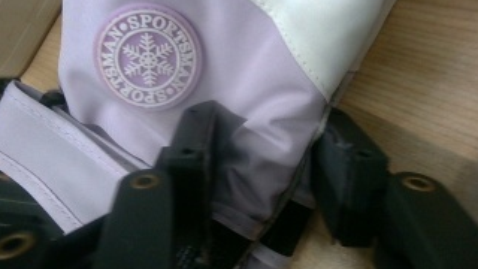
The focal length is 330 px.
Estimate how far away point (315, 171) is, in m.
0.090
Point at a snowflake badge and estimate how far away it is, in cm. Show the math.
Location: (147, 59)
Endpoints: (97, 57), (200, 57)
Span in pixels = 200 - 97 = 103 px
True span: about 3.3 cm
Distance = focal length * true span / span in pixels = 330 * 3.3 / 103 = 10.6 cm
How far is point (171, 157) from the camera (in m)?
0.075
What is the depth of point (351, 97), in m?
0.112
